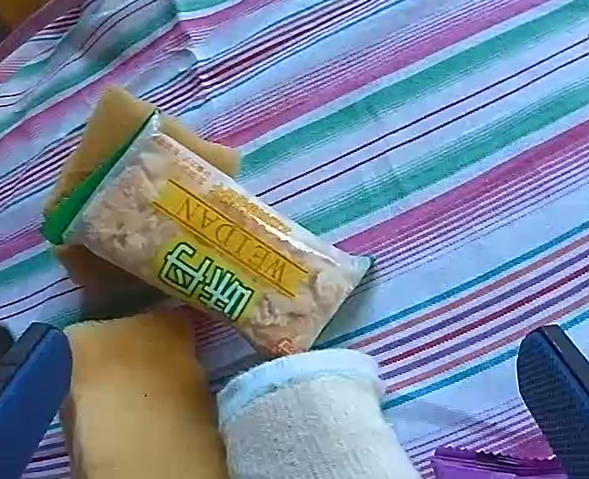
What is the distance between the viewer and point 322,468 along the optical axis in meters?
0.144

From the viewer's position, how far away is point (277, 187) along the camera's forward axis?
0.798 ft

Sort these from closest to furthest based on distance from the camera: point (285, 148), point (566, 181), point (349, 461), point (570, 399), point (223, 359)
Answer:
point (570, 399) < point (349, 461) < point (566, 181) < point (223, 359) < point (285, 148)

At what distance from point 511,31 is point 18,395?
0.243 meters

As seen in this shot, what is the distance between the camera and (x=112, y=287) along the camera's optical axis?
10.05 inches

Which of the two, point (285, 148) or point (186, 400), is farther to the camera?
point (285, 148)

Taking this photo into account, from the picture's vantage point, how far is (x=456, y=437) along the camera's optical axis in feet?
0.558

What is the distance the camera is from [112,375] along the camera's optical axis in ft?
0.574

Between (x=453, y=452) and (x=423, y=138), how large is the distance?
129 millimetres

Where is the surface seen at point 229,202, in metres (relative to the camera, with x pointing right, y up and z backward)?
(-0.022, 0.013, -0.184)

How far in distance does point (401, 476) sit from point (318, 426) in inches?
1.13

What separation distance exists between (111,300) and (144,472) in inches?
4.42

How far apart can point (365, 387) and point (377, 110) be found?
12.9 cm

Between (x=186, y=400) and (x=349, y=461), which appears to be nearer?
(x=349, y=461)

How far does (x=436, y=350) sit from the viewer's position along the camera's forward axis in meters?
0.186

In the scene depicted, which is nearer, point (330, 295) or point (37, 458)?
point (330, 295)

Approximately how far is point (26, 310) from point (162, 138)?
0.509 feet

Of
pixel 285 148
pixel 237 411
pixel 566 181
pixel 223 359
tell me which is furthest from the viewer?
pixel 285 148

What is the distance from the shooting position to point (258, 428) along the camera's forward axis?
158 millimetres

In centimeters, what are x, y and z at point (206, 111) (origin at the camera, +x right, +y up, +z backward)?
(-4.7, 6.8, -28.0)

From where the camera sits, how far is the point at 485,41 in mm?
230

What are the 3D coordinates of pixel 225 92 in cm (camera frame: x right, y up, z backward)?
(-3.7, 7.9, -28.0)

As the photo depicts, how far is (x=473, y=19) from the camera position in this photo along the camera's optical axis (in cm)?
23.9
